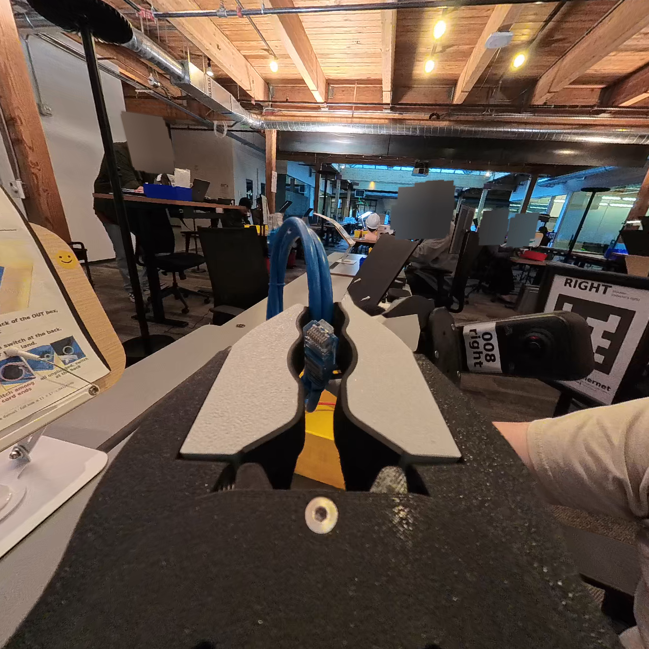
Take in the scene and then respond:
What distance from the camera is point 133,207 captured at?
2296 millimetres

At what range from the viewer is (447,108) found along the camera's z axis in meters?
4.67

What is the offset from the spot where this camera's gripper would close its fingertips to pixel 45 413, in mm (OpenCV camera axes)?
(-312, 109, 162)

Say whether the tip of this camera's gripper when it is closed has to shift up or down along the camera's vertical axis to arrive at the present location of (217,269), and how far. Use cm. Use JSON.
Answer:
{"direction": "up", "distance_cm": 29.1}

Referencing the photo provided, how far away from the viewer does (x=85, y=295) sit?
1.263ft

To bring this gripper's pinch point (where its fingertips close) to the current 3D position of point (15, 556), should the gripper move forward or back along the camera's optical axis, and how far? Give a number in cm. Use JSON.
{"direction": "forward", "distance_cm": 15.6}

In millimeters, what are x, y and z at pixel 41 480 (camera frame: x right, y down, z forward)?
(-392, 216, 377)

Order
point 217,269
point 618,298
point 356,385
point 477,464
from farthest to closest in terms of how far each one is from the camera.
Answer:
point 217,269 > point 618,298 > point 356,385 > point 477,464

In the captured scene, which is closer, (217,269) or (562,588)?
(562,588)

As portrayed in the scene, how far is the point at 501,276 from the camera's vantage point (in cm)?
428.9

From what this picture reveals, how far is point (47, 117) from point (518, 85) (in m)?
6.91

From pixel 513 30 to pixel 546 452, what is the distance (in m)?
5.14

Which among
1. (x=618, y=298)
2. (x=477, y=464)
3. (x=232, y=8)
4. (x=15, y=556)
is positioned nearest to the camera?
(x=477, y=464)

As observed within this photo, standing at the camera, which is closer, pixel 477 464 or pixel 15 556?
pixel 477 464

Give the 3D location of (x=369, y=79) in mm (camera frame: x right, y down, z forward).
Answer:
(798, -4337, 4815)

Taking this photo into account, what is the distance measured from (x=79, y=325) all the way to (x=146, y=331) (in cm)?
188.1

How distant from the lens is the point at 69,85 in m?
3.84

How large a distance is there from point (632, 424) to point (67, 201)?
231.97 inches

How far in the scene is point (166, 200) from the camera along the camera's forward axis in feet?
6.74

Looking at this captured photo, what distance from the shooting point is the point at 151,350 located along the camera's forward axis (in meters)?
2.00

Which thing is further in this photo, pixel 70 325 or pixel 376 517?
pixel 70 325

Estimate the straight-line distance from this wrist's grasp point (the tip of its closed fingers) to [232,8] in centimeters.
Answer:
527.5

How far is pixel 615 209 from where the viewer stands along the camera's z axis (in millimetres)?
4958

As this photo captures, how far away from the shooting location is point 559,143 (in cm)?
476.6

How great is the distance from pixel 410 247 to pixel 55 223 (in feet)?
9.79

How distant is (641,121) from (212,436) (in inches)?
272.92

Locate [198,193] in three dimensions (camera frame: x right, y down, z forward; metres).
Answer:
(-1.222, -1.272, 2.643)
